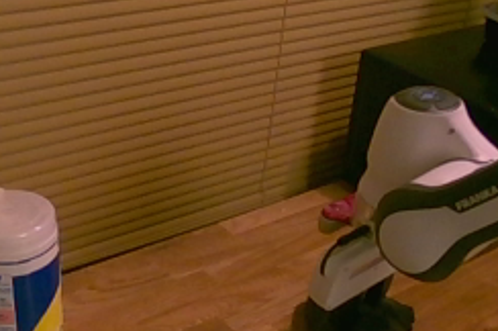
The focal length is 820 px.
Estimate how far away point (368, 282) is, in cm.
97.3
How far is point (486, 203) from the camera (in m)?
0.71
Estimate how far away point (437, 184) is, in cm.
77.3
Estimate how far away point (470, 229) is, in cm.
73.2
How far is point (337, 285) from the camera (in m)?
0.92
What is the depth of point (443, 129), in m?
0.82
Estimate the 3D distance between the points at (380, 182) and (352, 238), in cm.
7.0
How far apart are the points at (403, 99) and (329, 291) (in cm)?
23.0
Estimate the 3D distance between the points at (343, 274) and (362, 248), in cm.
3.8
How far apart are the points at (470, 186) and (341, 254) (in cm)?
22.2
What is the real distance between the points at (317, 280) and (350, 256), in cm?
5.3
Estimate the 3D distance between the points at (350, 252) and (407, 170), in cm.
11.7
